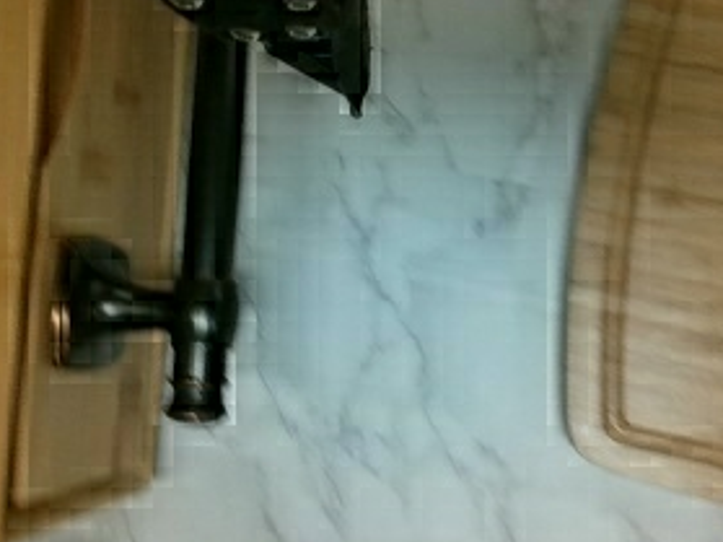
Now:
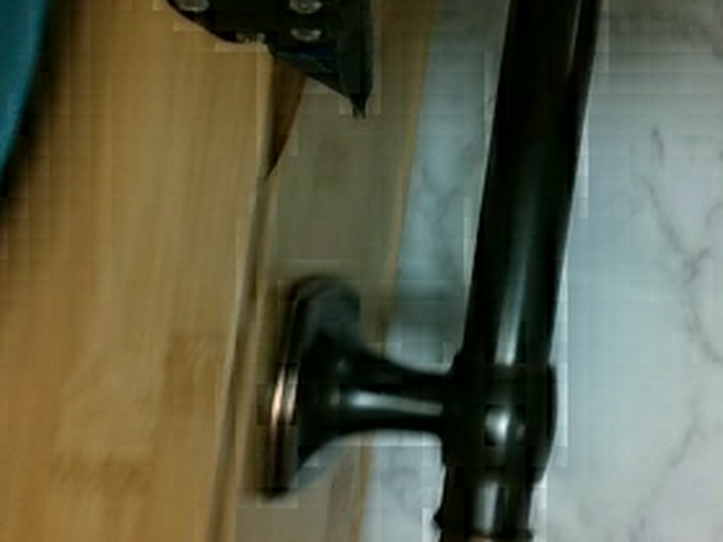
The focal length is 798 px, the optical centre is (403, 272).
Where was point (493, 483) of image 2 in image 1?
[199, 349]
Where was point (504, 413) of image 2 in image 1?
[201, 307]
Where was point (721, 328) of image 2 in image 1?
[386, 276]
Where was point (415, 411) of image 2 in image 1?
[149, 315]
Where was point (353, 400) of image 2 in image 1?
[112, 308]
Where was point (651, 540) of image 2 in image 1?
[353, 422]
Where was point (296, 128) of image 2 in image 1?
[64, 144]
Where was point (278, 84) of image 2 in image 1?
[47, 117]
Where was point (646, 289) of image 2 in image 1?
[339, 255]
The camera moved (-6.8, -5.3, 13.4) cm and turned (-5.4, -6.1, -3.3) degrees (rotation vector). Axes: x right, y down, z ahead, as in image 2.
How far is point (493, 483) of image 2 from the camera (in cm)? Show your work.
Match in image 1: (199, 349)
Lens distortion: small
Corrected for the turn = (199, 349) rotated by (5.4, 6.1, 3.3) degrees = (286, 264)
Disparity in y = 264 − 483 = -219 px
Pixels from centre = 264 − 272 = -8 px
Depth = (focal length × move down − pixels from centre × move ahead) / disparity = (798 × (-5.3) − (-8) × 13.4) / (-219) = (-4229.4 − (-107.2)) / (-219) = -4122.2 / (-219) = 18.8 cm
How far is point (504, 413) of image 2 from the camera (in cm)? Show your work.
Match in image 1: (201, 307)
Lens distortion: small
Corrected for the turn = (201, 307) rotated by (5.4, 6.1, 3.3) degrees = (290, 223)
Disparity in x = 290 − 504 = -214 px
Pixels from centre = 290 − 403 = -113 px
Depth = (focal length × move right − pixels from centre × move ahead) / disparity = (798 × (-6.8) − (-113) × 13.4) / (-214) = (-5426.4 − (-1514.2)) / (-214) = -3912.2 / (-214) = 18.3 cm
